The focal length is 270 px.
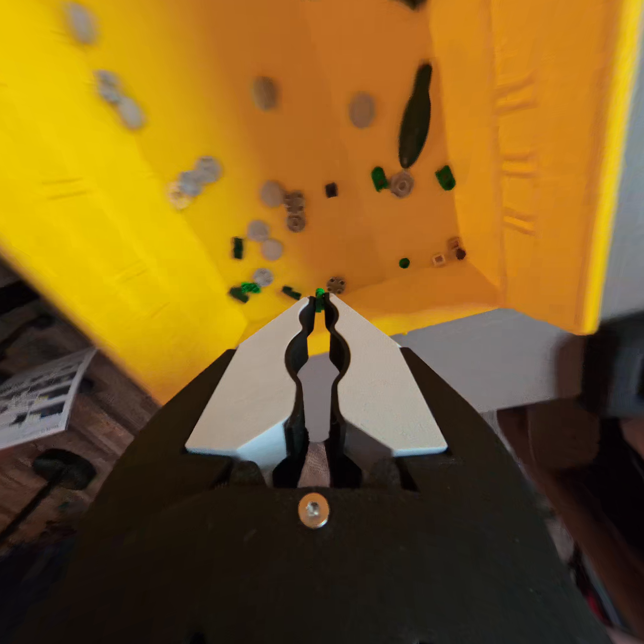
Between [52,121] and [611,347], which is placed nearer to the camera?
[52,121]

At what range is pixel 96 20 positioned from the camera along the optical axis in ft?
0.472

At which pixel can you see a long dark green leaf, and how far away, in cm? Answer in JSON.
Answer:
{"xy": [415, 116], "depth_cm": 14.9}

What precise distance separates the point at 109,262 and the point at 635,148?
0.302 m

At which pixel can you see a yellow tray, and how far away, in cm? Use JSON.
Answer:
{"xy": [104, 195], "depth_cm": 15.1}

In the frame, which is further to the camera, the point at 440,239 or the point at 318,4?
the point at 440,239

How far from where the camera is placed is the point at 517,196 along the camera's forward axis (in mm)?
116

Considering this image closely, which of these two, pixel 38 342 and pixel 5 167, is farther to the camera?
pixel 38 342

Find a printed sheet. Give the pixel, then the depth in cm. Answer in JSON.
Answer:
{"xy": [38, 397], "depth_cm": 82.7}

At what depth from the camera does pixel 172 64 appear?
0.495ft

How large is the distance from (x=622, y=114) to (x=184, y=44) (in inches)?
7.70

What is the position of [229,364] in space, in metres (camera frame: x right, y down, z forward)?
(-0.031, 0.014, 0.089)

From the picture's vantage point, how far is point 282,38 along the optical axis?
14.1cm

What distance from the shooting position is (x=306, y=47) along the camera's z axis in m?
0.143

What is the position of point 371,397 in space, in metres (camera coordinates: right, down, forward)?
(0.014, 0.022, 0.077)

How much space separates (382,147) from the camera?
0.164 metres

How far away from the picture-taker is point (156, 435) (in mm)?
68

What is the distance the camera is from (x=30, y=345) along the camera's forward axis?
1307mm

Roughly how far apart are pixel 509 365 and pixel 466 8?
0.788 feet

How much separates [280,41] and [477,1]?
0.094 meters
